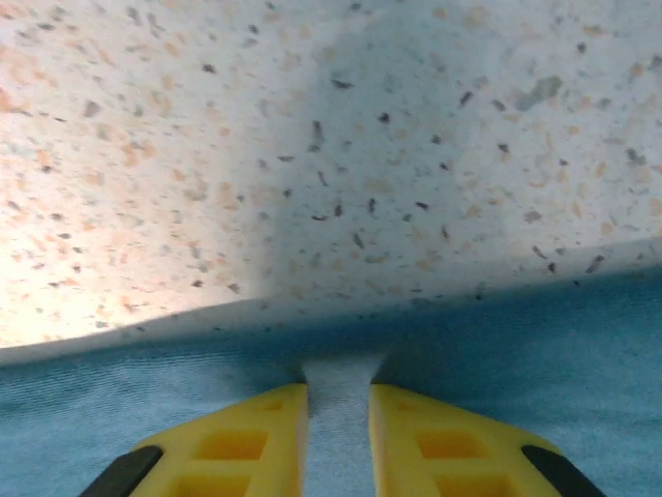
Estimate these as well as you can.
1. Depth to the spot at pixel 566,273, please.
78 mm or so.
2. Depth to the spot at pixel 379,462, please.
78 mm or so.
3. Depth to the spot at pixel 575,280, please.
78 mm or so.
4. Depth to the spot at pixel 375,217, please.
79 mm or so.
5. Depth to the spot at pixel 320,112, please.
73 mm or so.
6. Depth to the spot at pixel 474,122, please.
70 mm or so.
